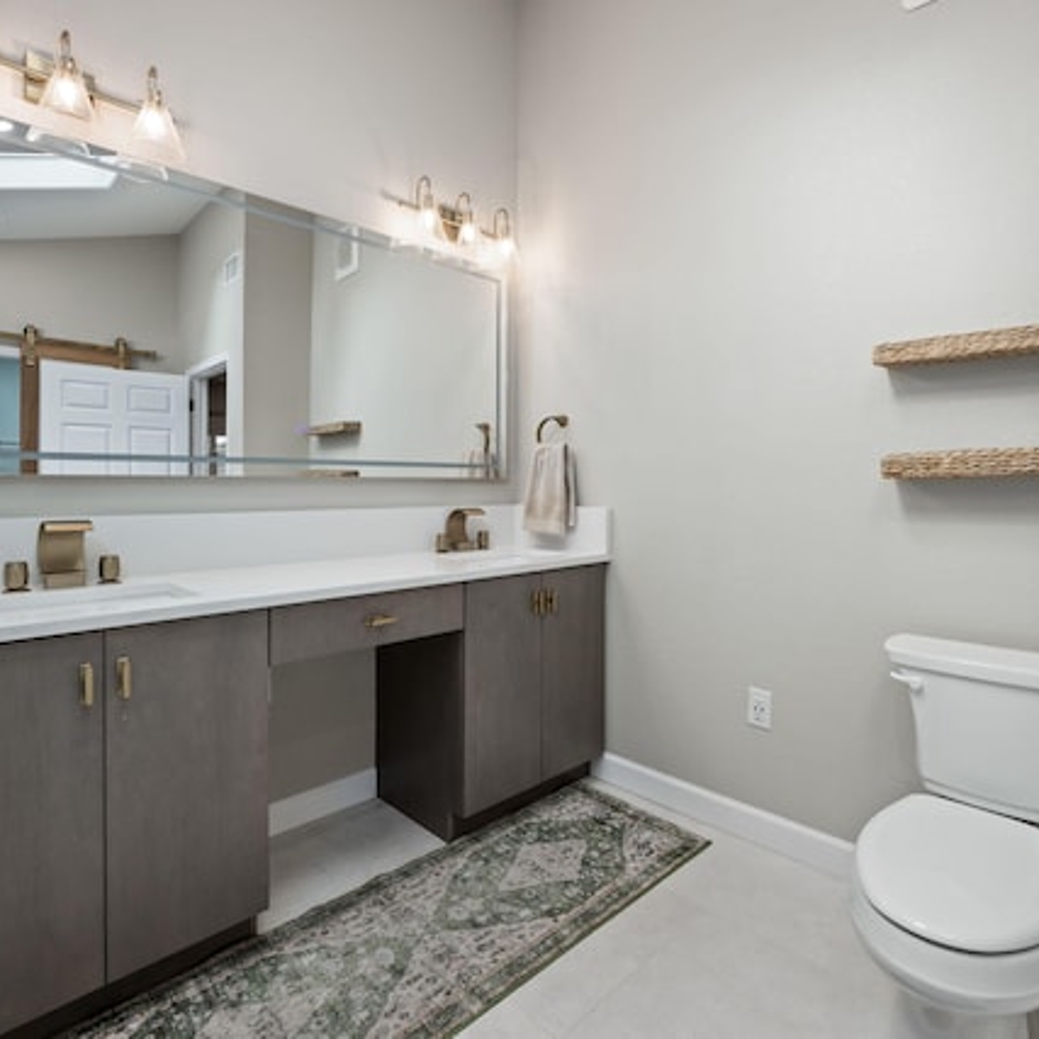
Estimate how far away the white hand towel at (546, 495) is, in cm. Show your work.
Edge pixels: (549, 442), (549, 537)
Physical size ≈ 35.8 cm
Apparent size = 537 - 442 = 95 px
Focal length ≈ 690 px
Distance from the camera = focal length · physical size / apparent size = 690 · 35.8 / 95 = 260.0 cm
